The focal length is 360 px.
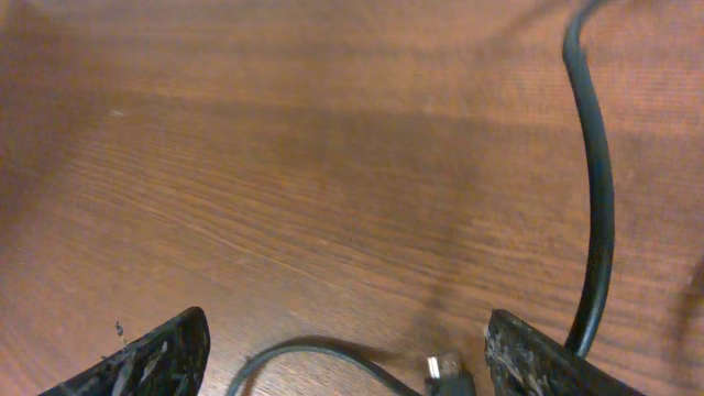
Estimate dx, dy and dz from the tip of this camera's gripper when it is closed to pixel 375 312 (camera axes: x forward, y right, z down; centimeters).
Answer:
(9.8, 1.5, 2.8)

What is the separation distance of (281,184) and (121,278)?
167 mm

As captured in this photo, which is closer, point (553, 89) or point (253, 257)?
point (553, 89)

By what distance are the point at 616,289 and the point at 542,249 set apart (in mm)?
32

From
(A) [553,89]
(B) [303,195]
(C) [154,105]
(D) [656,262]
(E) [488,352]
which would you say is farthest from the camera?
(C) [154,105]

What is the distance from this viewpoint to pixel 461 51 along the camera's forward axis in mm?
206

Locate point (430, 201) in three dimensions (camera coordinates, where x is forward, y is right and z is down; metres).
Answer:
(0.194, 0.044, 0.003)

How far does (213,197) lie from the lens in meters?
0.265

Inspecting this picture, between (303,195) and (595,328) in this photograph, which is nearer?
(595,328)

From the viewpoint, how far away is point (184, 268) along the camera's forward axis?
26.2cm

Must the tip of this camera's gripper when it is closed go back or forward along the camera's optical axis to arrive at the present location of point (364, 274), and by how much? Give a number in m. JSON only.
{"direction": "forward", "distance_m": 0.106}

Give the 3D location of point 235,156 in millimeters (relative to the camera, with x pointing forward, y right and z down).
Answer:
(265, -84, -30)

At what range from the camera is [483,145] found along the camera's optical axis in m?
0.189

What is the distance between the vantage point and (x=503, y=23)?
0.199 m

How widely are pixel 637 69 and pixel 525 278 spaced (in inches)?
4.38

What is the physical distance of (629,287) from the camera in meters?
0.149

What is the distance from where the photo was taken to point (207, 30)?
31.7cm

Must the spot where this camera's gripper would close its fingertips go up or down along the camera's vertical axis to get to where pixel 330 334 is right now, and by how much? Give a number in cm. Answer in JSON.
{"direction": "down", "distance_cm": 4.3}

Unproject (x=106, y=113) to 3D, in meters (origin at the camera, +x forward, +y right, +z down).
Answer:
(0.359, -0.246, -0.084)

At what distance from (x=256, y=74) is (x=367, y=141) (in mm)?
118

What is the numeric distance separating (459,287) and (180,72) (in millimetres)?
296

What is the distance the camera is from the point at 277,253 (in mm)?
229

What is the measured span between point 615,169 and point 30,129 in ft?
1.878

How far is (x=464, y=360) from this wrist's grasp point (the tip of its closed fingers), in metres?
0.102

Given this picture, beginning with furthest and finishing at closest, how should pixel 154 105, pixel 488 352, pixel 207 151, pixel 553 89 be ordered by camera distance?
pixel 154 105
pixel 207 151
pixel 553 89
pixel 488 352

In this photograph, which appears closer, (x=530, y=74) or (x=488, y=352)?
(x=488, y=352)

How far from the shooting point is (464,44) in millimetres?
206
